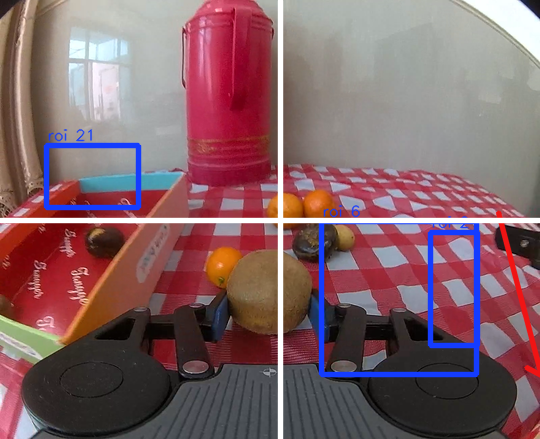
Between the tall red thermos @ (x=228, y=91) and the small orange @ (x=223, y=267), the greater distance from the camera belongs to the tall red thermos.
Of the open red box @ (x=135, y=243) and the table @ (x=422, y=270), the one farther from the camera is the table.
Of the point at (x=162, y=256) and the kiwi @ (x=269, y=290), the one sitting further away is the point at (x=162, y=256).
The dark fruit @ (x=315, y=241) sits 20.3 cm from the camera.
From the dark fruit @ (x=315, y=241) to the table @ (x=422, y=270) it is 10.6 cm.
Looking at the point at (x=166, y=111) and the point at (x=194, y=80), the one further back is the point at (x=166, y=111).
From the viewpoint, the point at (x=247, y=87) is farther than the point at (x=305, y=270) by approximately 15.8 cm.
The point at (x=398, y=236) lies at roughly 25.0 cm from the camera.
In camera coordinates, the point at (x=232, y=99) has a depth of 29.1 cm.
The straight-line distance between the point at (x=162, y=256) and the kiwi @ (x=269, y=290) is 11.2 cm.
